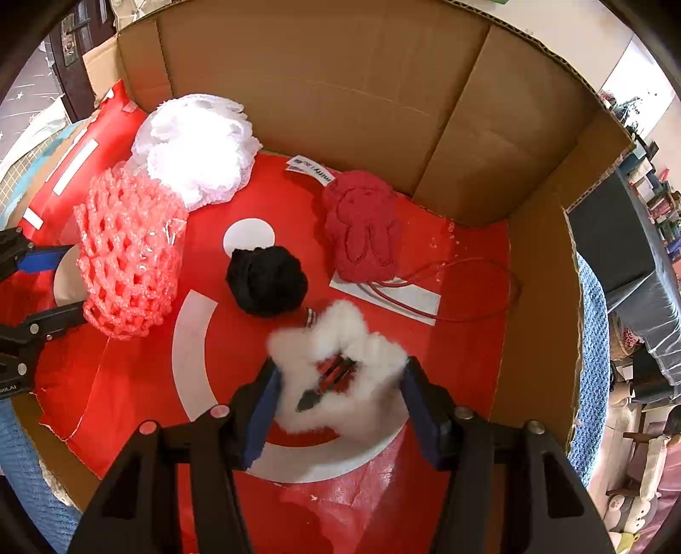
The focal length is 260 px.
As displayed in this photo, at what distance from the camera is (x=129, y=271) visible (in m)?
0.081

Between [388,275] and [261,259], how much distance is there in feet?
0.215

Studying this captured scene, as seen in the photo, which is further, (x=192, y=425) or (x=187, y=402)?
(x=187, y=402)

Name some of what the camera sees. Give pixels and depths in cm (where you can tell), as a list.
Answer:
- white fluffy star (336, 341): 11.6 cm
- black pom (266, 279): 11.2 cm
- white mesh loofah (196, 149)

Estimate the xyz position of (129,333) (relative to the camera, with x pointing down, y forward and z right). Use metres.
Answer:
(0.018, 0.094, -0.101)

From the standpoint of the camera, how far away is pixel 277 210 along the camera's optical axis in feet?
0.517

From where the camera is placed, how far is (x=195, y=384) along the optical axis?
0.376 feet

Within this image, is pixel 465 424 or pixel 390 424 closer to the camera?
pixel 465 424

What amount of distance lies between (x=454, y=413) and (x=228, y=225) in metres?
0.155

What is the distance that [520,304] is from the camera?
113mm

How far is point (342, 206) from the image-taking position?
5.21 inches

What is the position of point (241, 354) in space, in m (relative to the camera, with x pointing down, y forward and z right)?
(0.030, 0.125, -0.051)

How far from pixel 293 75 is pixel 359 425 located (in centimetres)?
19.1

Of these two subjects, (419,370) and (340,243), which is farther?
(340,243)

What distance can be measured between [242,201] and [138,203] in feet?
0.280

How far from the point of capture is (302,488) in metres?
0.104

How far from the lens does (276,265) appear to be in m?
0.113

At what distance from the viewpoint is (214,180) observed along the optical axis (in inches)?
4.93
